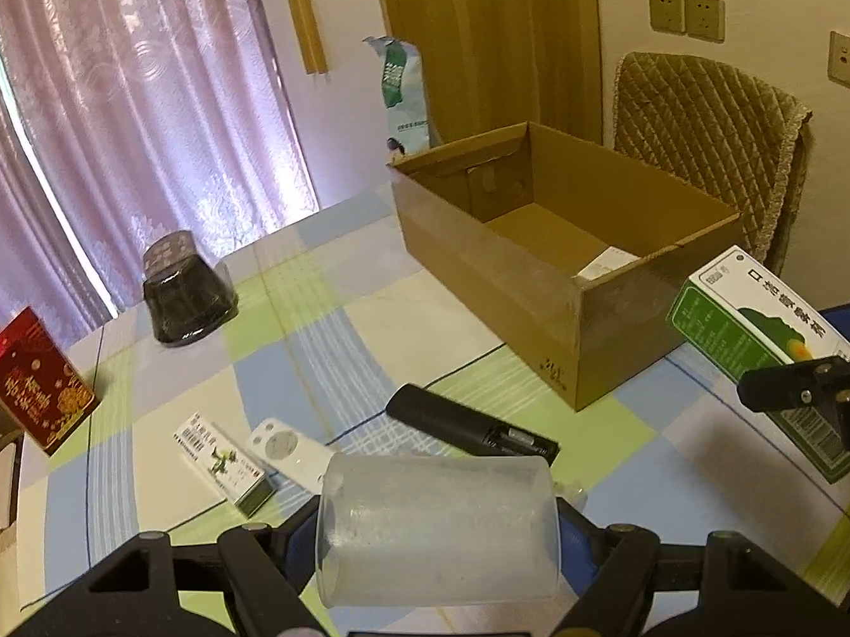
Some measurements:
- Choose farther or closer: relative to the camera, which way must the translucent plastic cup move to reach the cardboard box at (x=508, y=213)?
1: closer 2: farther
- 2: farther
- To get the cardboard box at (x=508, y=213) over to the quilted chair cover at (x=688, y=116), would it have to go right or left in the image?
1: right 2: left
- 1: right
- In comparison with the quilted chair cover at (x=688, y=116), is the translucent plastic cup positioned left or right in the photo?
1: right 2: left
- 2: left
- To get the translucent plastic cup over to the quilted chair cover at (x=688, y=116), would it have to move closer to the camera or farther from the camera?
1: farther 2: closer
- 1: farther
- In the frame, which way do you look from the translucent plastic cup to find the cardboard box at (x=508, y=213): down or up?
1: up 2: down
- 1: up
- With respect to the picture, does the quilted chair cover at (x=688, y=116) head down or up to reach the translucent plastic cup?
1: up 2: down
- 2: down
